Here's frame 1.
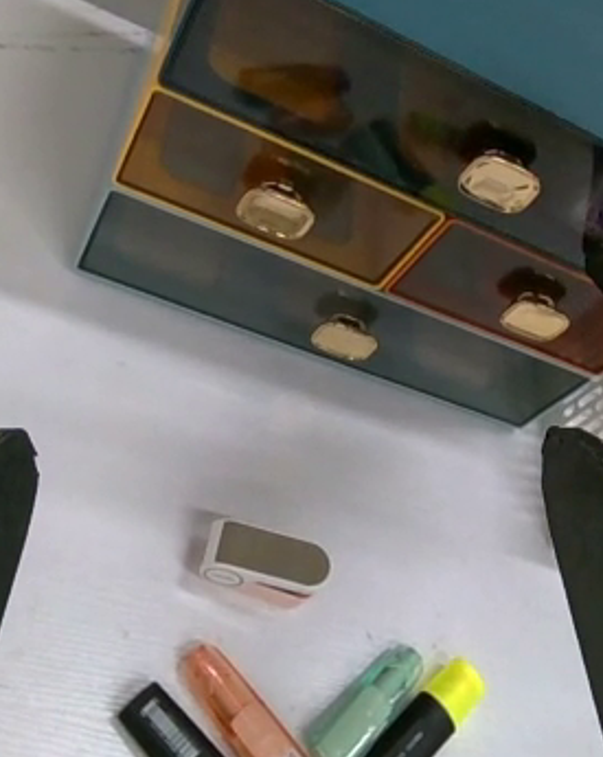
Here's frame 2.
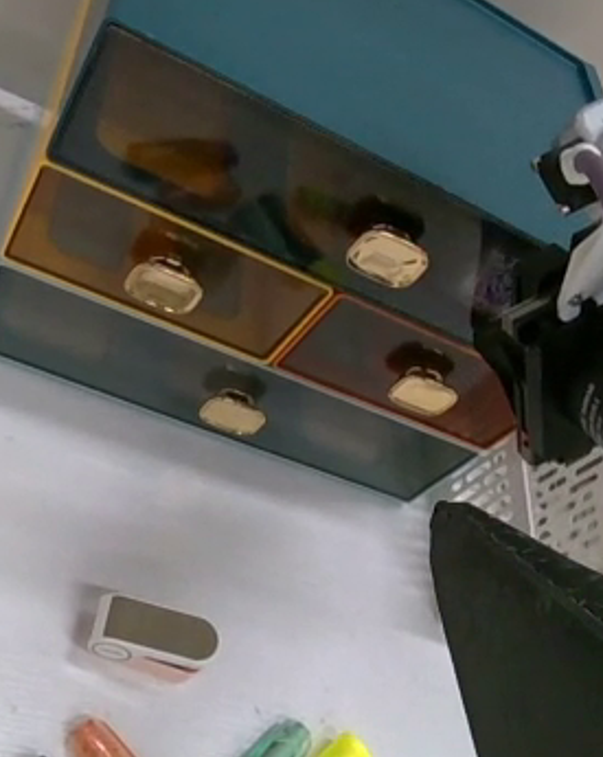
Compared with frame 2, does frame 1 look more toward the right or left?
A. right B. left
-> B. left
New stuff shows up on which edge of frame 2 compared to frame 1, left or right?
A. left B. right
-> B. right
